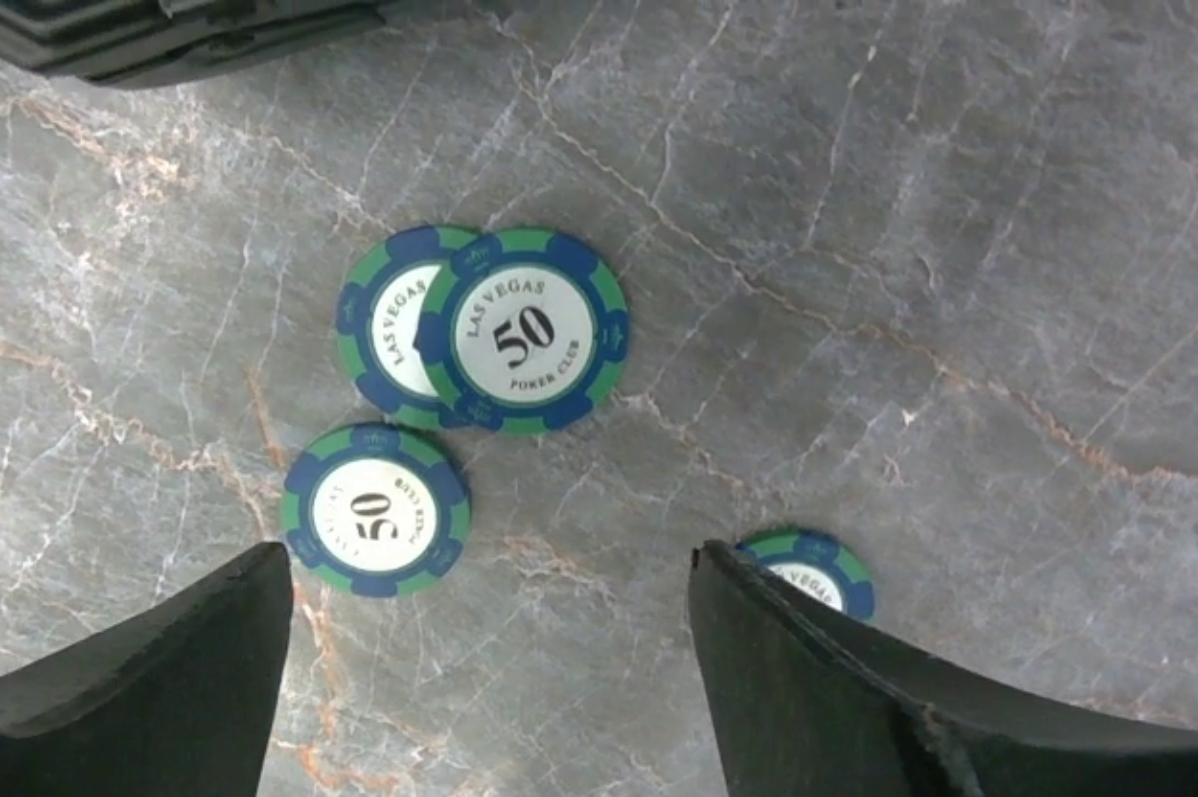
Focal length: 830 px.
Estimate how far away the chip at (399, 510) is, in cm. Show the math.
True size ≈ 4.0 cm
Edge pixels: (282, 510), (470, 510)
Apparent size = 470 − 282 = 188 px
Depth = focal length × true size ÷ apparent size = 830 × 4.0 ÷ 188 = 17.7 cm
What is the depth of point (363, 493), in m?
0.17
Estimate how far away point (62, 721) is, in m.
0.07
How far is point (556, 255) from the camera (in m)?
0.15
